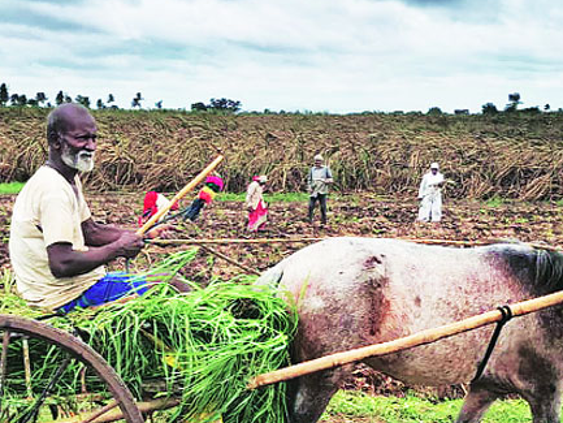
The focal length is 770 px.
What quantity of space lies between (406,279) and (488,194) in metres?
25.0

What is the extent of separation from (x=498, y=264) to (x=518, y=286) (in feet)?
0.58

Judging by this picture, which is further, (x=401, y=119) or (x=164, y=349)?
(x=401, y=119)

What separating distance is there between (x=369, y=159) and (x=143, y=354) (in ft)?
85.8

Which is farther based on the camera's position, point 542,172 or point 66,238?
point 542,172

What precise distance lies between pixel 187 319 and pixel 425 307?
58.6 inches

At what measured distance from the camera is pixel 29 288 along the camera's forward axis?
4.11 m

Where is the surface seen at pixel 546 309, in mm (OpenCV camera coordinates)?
(1586, 586, 4722)

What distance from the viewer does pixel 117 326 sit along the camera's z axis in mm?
3810

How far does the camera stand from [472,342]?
466cm

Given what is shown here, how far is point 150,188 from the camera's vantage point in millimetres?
27779

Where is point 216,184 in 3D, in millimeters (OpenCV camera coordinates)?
(-419, -174, 4942)

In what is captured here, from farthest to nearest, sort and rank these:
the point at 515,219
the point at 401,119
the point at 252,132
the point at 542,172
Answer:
the point at 401,119
the point at 252,132
the point at 542,172
the point at 515,219

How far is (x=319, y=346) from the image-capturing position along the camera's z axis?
14.5ft

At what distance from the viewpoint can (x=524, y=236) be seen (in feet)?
58.2

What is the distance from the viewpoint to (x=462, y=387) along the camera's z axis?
7556mm

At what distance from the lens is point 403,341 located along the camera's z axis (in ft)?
13.2

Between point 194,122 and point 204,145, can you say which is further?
point 194,122

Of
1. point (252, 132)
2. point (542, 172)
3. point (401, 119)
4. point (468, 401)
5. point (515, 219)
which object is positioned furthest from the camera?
point (401, 119)

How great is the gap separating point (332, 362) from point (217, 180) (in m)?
1.53

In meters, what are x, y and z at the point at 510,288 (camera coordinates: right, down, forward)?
(1.39, 0.47, 4.80)

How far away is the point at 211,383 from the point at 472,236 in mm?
14671

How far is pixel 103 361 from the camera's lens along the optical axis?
3464 mm
